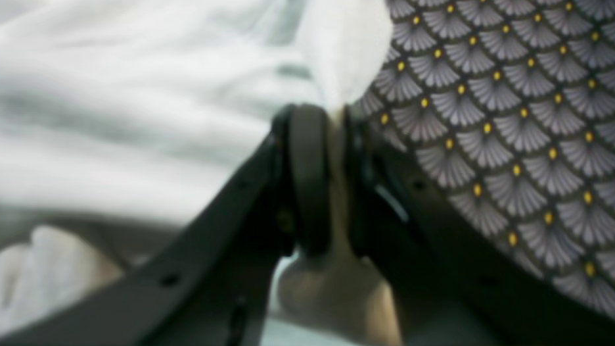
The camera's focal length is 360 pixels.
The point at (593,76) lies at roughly 211 mm from the camera.
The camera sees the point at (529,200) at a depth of 183 mm.
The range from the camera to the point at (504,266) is 60 mm.
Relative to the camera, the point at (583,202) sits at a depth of 182 mm.
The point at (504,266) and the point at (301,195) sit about 51 mm from each other.
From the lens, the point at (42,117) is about 163 mm away.
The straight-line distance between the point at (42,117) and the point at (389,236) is 160 mm.
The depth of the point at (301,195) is 95 mm.
